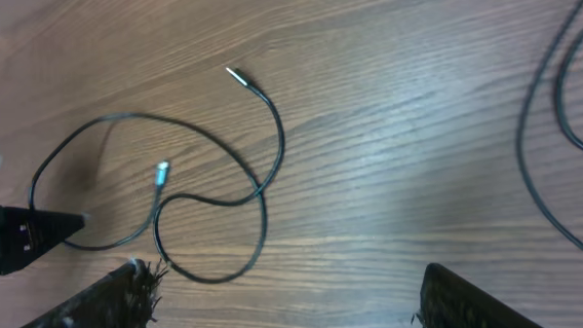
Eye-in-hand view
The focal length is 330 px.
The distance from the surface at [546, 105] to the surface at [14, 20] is 71.1 centimetres.
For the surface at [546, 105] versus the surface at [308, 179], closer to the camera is the surface at [546, 105].
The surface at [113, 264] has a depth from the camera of 45.2 centimetres.
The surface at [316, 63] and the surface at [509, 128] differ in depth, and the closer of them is the surface at [509, 128].
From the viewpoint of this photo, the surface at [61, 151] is 48.9 centimetres away.
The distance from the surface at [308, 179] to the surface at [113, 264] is 30.7 centimetres.
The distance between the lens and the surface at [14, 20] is 51.6 centimetres.
